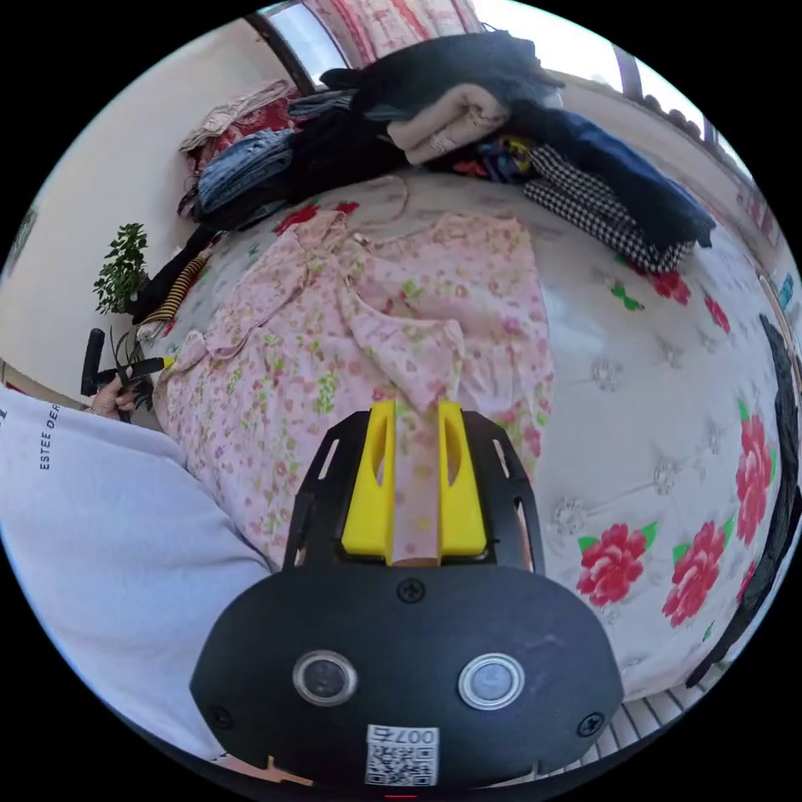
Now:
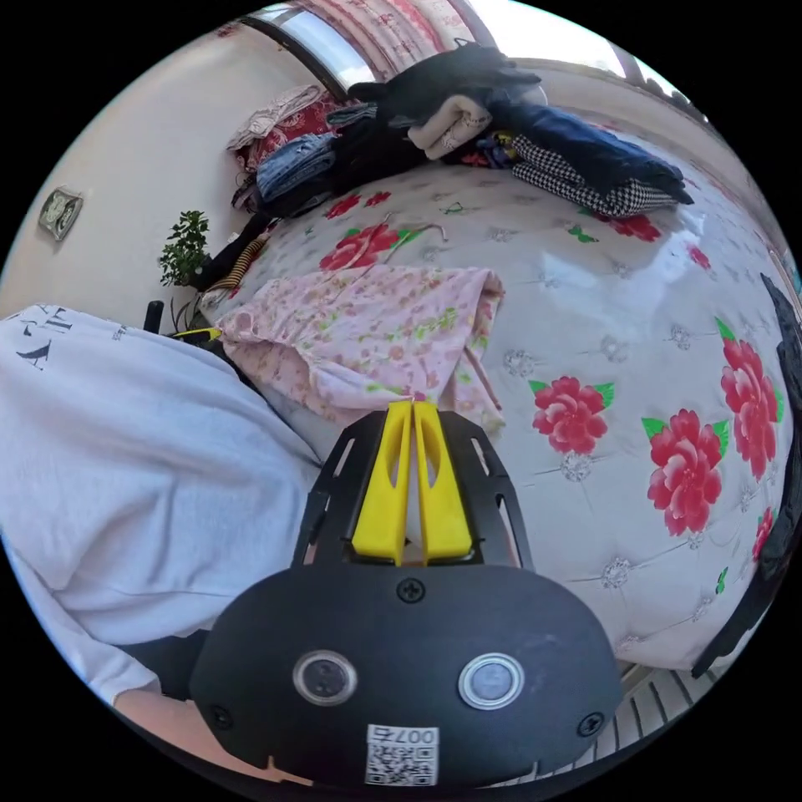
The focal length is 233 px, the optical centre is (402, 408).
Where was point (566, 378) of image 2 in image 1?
[617, 525]
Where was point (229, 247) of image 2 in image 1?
[167, 267]
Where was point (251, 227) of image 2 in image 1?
[193, 243]
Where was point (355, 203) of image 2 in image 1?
[312, 215]
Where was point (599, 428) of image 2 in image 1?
[637, 572]
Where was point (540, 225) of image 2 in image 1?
[576, 274]
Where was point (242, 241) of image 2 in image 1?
[181, 260]
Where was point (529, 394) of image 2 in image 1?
[576, 553]
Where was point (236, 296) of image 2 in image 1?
[172, 331]
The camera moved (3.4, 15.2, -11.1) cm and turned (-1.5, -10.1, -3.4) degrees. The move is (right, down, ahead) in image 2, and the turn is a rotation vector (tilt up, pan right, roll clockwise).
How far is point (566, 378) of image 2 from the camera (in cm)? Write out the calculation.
Match in image 1: (617, 525)
Lens distortion: too large to triangulate
Depth by eye ≈ 22.1 cm
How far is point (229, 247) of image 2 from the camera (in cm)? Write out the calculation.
Match in image 1: (167, 267)
Lens distortion: too large to triangulate
Depth by eye ≈ 77.4 cm
